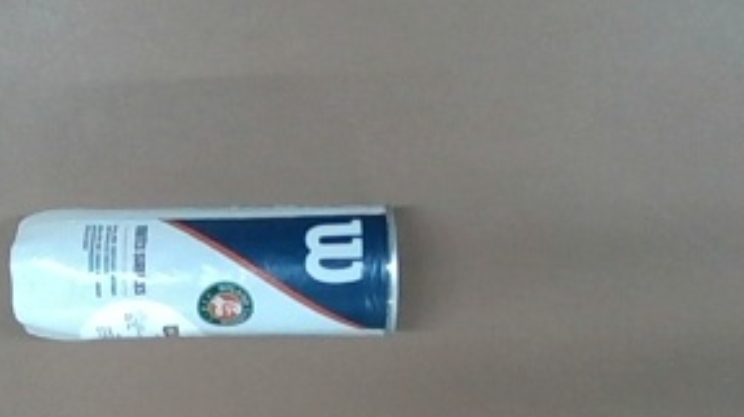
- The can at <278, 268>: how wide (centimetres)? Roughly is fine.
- 7 cm
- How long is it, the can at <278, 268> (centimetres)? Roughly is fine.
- 21 cm
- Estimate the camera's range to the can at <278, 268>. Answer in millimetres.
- 542 mm
